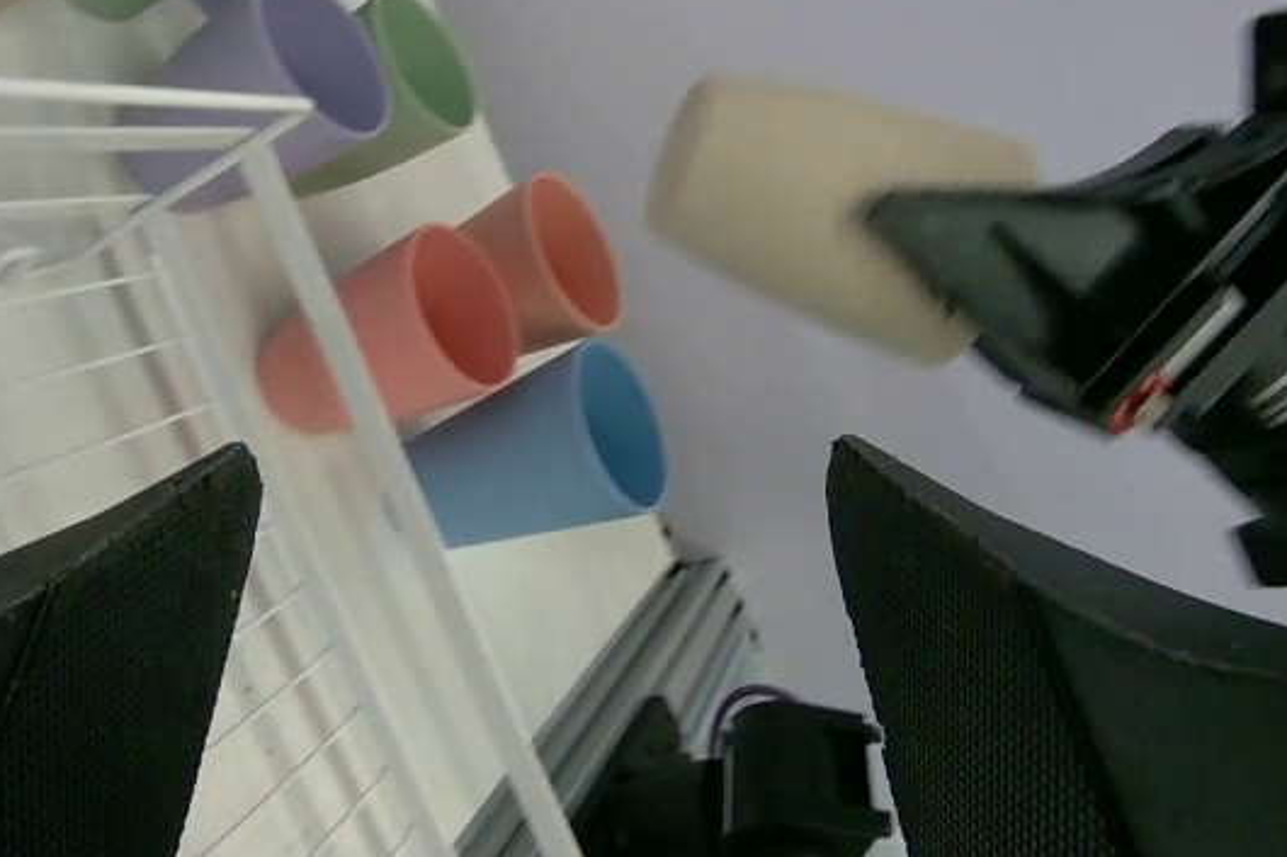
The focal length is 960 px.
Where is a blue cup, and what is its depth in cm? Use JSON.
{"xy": [557, 452], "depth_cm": 42.4}
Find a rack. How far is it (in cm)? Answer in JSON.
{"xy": [1, 343], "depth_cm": 34.0}
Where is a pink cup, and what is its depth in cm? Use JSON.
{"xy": [438, 290], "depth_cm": 45.5}
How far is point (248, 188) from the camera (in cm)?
42.3
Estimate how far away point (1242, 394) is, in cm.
27.5
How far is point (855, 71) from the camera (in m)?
0.706
